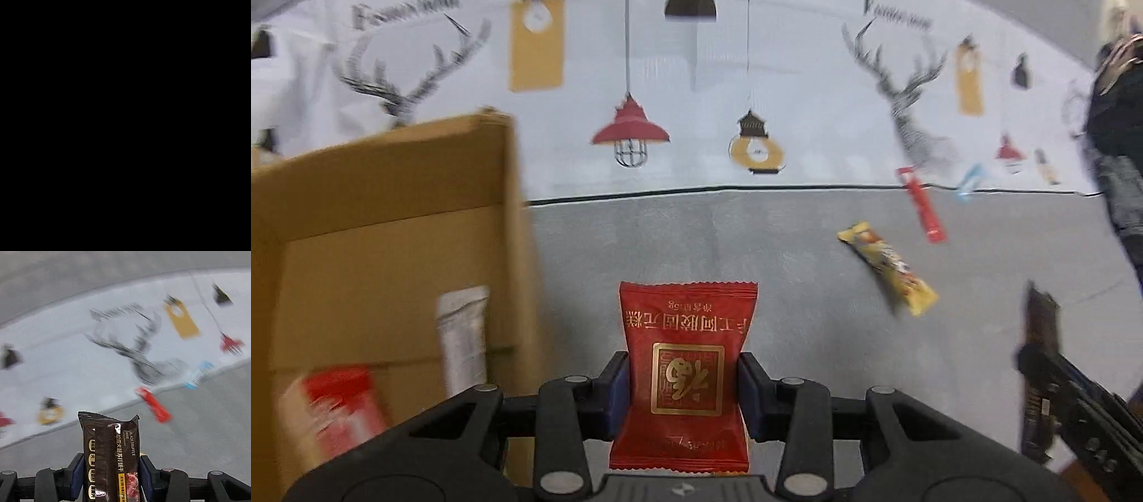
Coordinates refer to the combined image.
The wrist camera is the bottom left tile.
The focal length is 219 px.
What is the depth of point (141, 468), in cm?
11.9
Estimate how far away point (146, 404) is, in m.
0.428
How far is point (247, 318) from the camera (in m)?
0.527
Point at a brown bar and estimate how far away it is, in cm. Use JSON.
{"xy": [110, 466], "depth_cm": 12.4}
